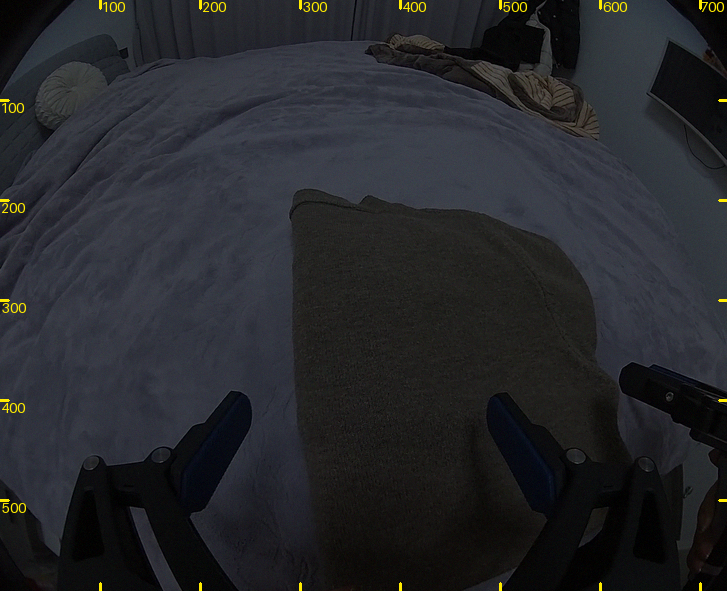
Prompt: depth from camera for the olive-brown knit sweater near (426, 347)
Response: 15.2 centimeters

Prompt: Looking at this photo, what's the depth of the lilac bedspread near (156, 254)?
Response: 24.1 centimeters

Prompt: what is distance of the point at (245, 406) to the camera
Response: 10.1 centimeters

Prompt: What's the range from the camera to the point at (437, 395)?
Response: 13.5 centimeters

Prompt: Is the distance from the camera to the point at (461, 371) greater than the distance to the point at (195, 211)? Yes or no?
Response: no

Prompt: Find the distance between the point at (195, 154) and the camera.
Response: 33.9 centimeters

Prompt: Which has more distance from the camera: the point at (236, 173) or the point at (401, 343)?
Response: the point at (236, 173)

